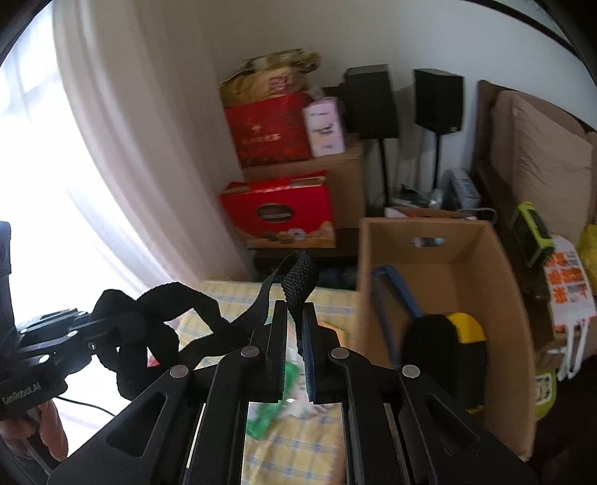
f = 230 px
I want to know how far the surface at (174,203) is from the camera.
47.2cm

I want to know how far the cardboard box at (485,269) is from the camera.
29.3cm

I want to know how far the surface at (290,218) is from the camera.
68.2cm

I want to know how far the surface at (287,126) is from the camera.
58.1cm

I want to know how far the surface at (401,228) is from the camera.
35.7cm

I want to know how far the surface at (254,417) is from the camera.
27.1cm

